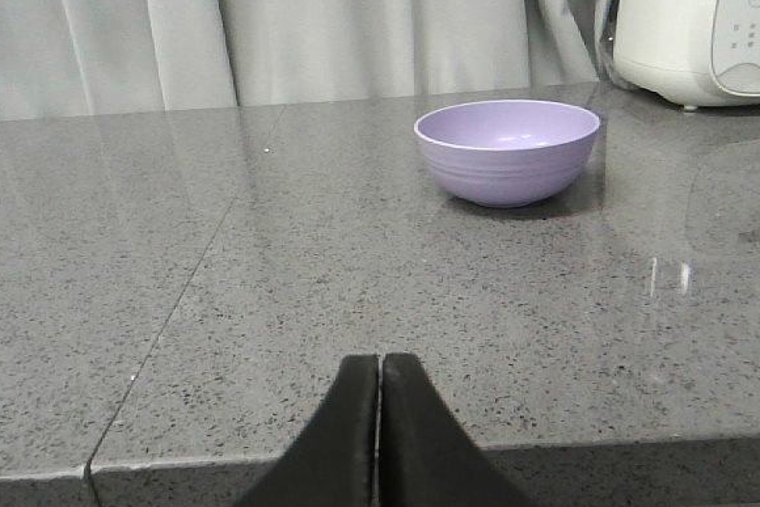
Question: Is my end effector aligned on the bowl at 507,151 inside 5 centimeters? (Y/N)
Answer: N

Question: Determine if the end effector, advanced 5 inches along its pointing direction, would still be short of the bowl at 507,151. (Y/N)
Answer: Y

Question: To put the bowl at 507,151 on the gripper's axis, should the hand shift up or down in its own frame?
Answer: down

